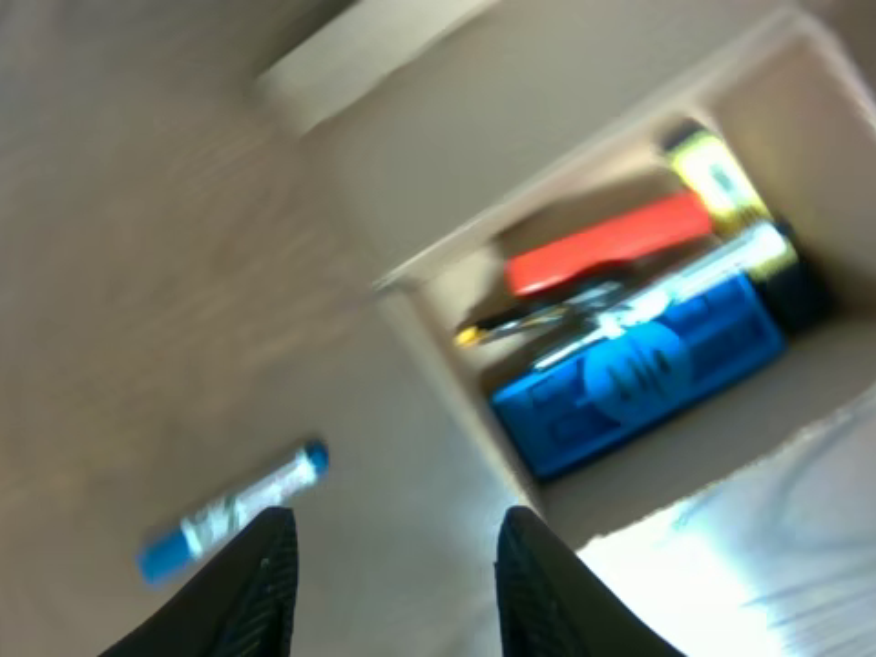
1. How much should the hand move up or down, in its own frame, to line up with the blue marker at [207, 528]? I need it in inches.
Shift 7.6 in down.
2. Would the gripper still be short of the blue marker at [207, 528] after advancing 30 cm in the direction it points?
No
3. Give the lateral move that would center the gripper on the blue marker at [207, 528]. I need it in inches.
Something like 4.4 in left.
